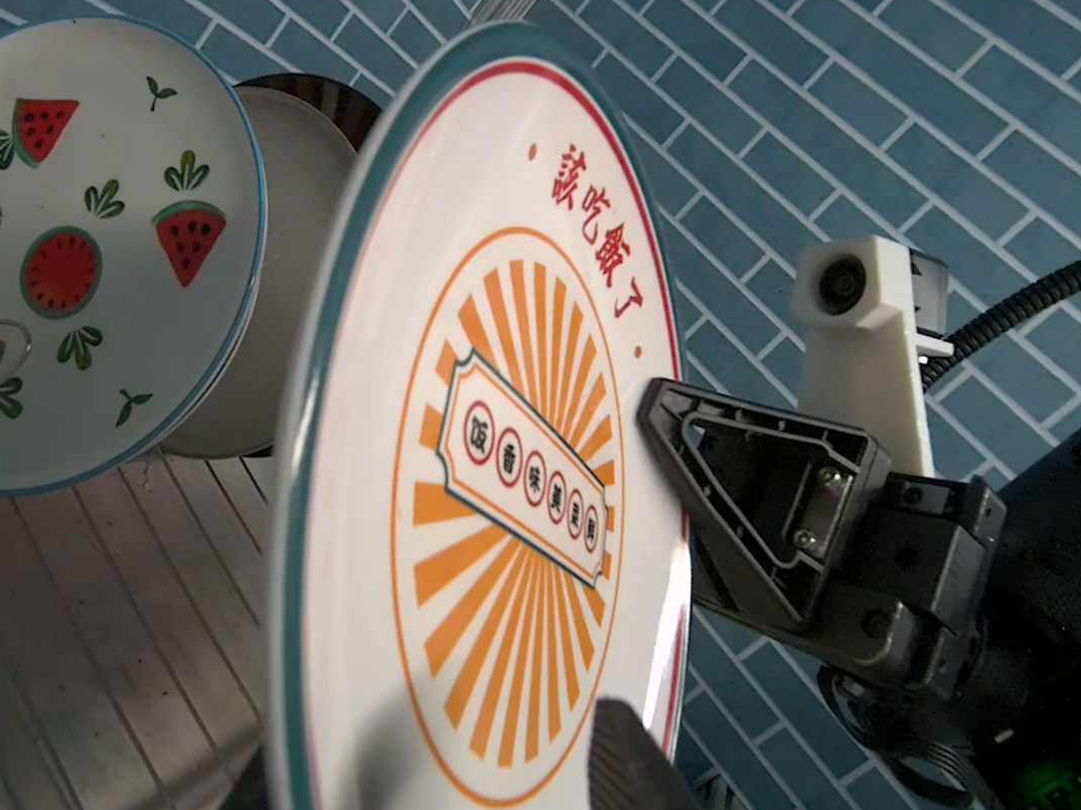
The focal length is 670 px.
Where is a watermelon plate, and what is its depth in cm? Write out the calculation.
Location: (54, 256)
Opposite edges: (35, 309), (87, 236)
Size in the image = √((87 - 35)² + (309 - 236)²) = 90 px
Physical size ≈ 3.8 cm
Depth = focal length · physical size / size in the image = 670 · 3.8 / 90 = 28.3 cm
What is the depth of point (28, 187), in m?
0.318
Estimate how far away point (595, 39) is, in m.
0.786
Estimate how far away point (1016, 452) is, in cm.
58.9
